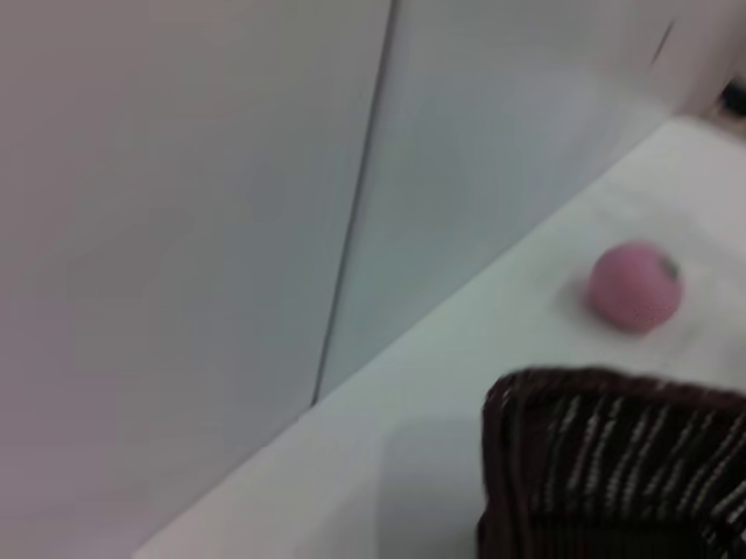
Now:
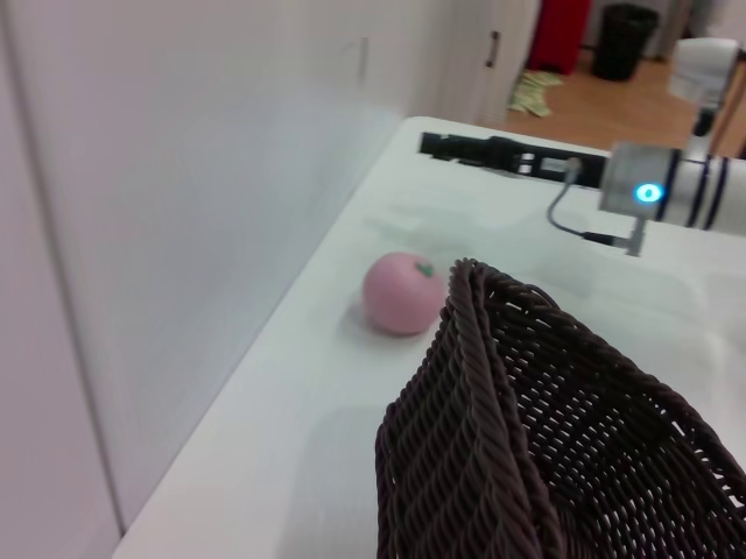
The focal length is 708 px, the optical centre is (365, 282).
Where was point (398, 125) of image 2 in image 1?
[664, 121]
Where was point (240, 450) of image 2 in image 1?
[432, 381]
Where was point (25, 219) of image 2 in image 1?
[368, 82]
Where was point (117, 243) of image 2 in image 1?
[416, 138]
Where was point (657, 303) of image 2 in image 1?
out of view
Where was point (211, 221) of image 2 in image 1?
[487, 151]
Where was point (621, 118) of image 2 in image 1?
out of view
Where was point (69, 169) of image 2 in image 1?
[414, 48]
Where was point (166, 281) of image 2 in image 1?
[433, 193]
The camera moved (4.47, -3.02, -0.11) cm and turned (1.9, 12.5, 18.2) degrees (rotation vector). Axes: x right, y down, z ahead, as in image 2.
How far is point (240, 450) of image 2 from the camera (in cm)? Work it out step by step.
Same point in image 1: (432, 381)
Lens distortion: small
With the camera's turn undone = (432, 381) rotated by (-1.9, -12.5, -18.2) degrees = (311, 403)
Disparity in x = 311 - 240 = 71 px
Pixels from centre = 311 - 365 = -54 px
Depth = (focal length * move right - pixels from centre * move ahead) / disparity = (708 * 4.47 - (-54) * (-0.11)) / 71 = (3164.76 - 5.94) / 71 = 3158.82 / 71 = 44.5 cm
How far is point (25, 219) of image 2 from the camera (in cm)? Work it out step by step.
Same point in image 1: (368, 82)
Lens distortion: small
With the camera's turn undone = (368, 82) rotated by (-1.9, -12.5, -18.2) degrees = (153, 135)
Disparity in x = 153 - 25 = 128 px
Pixels from centre = 153 - 365 = -212 px
Depth = (focal length * move right - pixels from centre * move ahead) / disparity = (708 * 4.47 - (-212) * (-0.11)) / 128 = (3164.76 - 23.32) / 128 = 3141.44 / 128 = 24.5 cm
